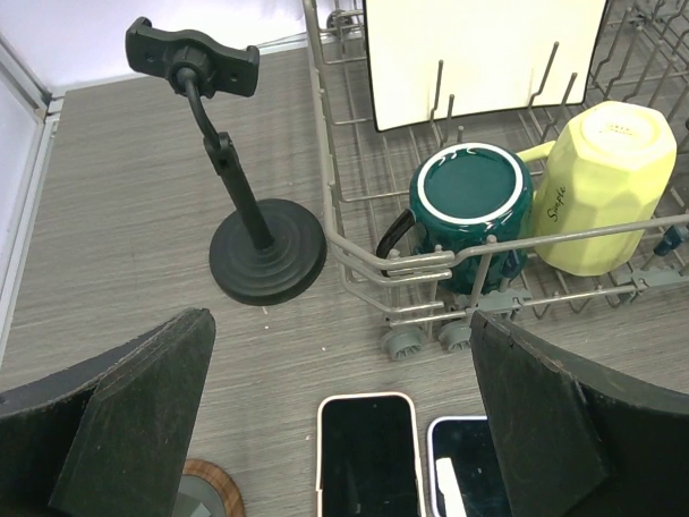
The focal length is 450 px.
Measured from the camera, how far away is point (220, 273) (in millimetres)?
409

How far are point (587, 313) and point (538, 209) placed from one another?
108 mm

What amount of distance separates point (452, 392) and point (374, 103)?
10.67 inches

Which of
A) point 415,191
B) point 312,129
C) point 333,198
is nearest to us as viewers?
point 333,198

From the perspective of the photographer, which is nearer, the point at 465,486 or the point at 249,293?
the point at 465,486

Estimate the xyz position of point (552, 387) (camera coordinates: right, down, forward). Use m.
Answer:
(0.043, 0.027, 0.090)

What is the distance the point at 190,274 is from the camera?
0.427 m

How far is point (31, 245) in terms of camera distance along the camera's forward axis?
46.4cm

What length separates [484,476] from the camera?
309 mm

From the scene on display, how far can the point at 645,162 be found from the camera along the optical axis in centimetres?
26.1

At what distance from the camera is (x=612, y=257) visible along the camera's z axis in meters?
0.324

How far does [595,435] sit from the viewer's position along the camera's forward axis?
75 millimetres

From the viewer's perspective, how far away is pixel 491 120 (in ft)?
1.580

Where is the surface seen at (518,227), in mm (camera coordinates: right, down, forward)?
(114, -20, 290)

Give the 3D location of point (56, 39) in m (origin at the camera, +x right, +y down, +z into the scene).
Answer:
(-0.367, -0.279, 0.571)

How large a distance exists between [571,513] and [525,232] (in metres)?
0.247

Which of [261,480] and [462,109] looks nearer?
[261,480]

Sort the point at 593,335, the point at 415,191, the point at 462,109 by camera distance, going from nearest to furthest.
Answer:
the point at 415,191
the point at 593,335
the point at 462,109

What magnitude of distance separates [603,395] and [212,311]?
0.370 meters

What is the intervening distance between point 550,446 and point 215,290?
362mm

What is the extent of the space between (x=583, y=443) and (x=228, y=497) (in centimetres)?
30.6

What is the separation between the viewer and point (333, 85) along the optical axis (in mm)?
541

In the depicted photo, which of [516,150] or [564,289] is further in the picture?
[516,150]
